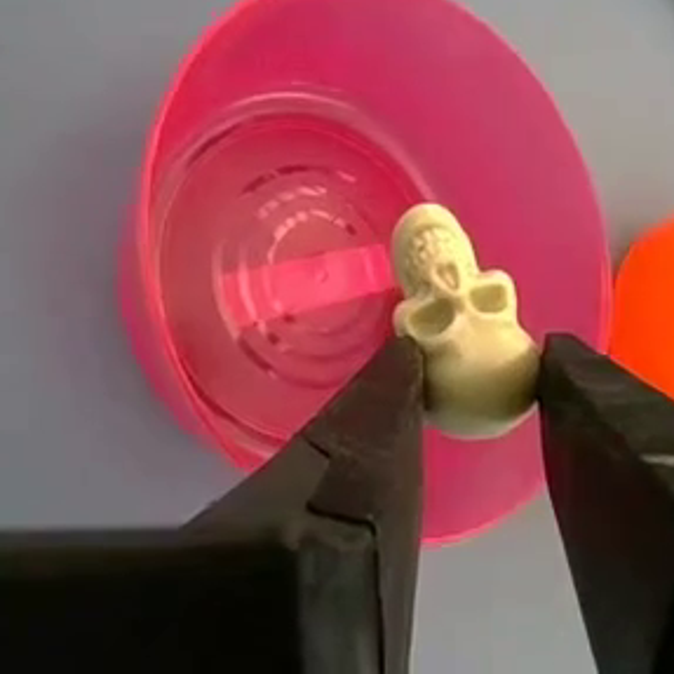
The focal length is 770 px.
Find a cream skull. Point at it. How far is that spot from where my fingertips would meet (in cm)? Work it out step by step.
Where the fingertips would meet: at (473, 379), depth ≈ 10.9 cm
Cream skull: at (459, 308), depth ≈ 11.0 cm
Ahead = object depth - fingertip depth = 11.0 - 10.9 = 0.1 cm
Right of the fingertips ≈ -0.2 cm
Down from the fingertips ≈ -1.0 cm
Distance = √(ahead² + right² + down²) = √(0.1² + (-0.2)² + (-1.0)²) = 1.0 cm
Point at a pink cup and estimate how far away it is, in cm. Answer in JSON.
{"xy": [353, 109], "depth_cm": 20.4}
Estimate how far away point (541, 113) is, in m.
0.194
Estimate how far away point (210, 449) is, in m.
0.168
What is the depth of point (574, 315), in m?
0.194
